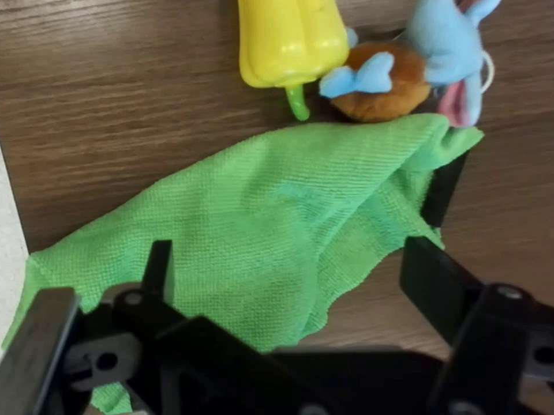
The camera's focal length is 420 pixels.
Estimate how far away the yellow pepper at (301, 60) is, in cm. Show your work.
Actual size ≈ 4.5 cm
Endpoints: (239, 60), (345, 60)
Size in pixels = 345 - 239 = 106 px
Distance = focal length * actual size / size in pixels = 420 * 4.5 / 106 = 17.8 cm
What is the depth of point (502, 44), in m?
0.225
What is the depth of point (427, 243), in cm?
14.9
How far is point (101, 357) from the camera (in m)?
0.112
